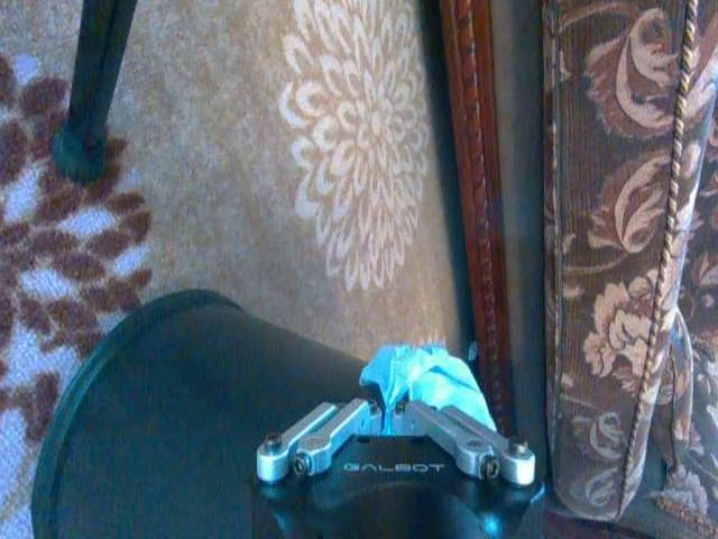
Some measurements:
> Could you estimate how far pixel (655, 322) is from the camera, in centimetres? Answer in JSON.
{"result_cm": 67.6}
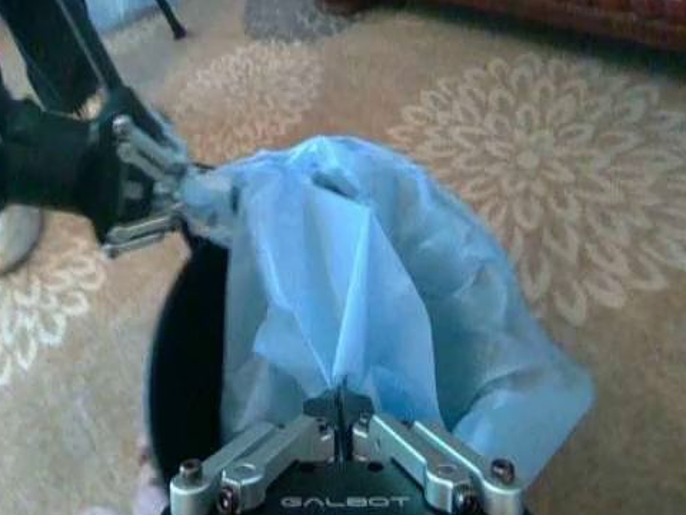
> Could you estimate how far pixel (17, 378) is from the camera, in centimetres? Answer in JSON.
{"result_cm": 63.2}
